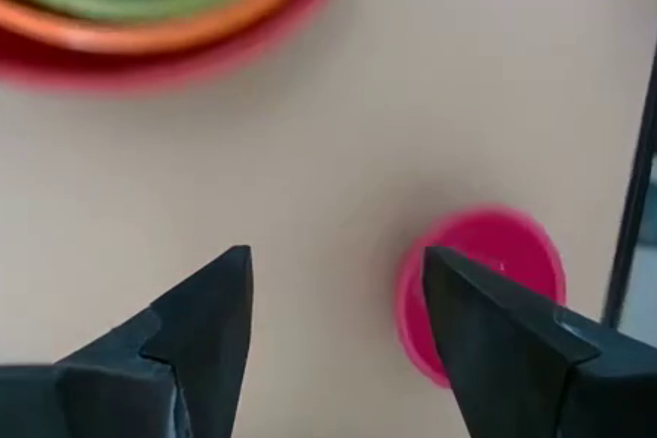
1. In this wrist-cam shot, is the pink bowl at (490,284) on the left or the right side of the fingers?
right
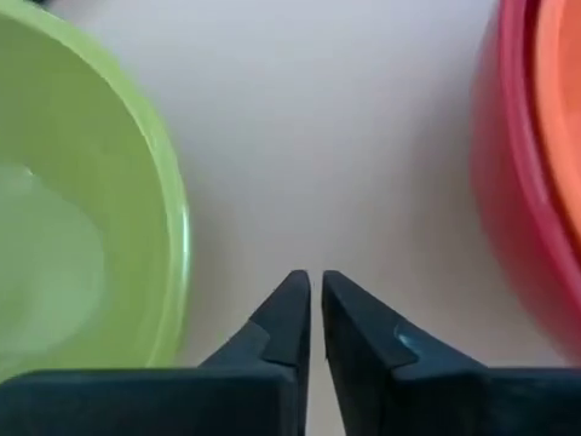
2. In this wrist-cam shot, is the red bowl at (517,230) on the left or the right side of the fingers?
right
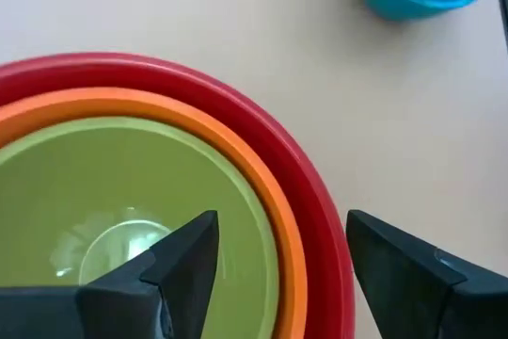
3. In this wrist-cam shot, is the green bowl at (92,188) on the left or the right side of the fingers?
left
